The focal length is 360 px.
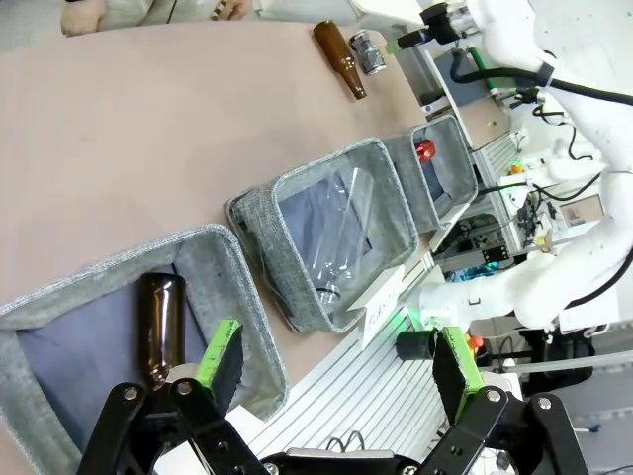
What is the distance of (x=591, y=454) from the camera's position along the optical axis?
1869 millimetres

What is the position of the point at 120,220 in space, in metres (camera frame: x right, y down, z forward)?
(-0.237, -0.027, 0.390)

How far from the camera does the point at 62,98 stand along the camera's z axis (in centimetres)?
35.4

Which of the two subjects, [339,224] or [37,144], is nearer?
[37,144]

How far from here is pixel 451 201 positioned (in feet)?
2.965

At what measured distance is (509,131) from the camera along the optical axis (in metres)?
2.492

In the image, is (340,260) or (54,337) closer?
(54,337)

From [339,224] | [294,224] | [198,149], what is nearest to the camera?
[198,149]

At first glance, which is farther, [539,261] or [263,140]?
[539,261]

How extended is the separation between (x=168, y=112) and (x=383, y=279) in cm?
41.6

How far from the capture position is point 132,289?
383 mm

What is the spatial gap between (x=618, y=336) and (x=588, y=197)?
4.146ft

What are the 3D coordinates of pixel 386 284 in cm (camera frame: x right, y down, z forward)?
(10.9, 6.5, 55.3)

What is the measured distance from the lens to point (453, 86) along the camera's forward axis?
1743mm

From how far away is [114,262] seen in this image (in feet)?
0.899

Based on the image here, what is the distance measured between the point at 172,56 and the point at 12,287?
400 millimetres

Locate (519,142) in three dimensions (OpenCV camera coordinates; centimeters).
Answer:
(167.3, -82.1, 254.9)

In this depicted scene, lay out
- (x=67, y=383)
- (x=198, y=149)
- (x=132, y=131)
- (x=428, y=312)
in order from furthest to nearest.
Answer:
(x=428, y=312) > (x=198, y=149) > (x=132, y=131) > (x=67, y=383)

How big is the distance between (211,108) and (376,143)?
0.925 feet

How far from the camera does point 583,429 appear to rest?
215.3cm

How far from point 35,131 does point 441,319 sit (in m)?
0.987

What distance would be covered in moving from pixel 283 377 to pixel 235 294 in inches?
4.33

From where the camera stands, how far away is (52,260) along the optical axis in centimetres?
32.6
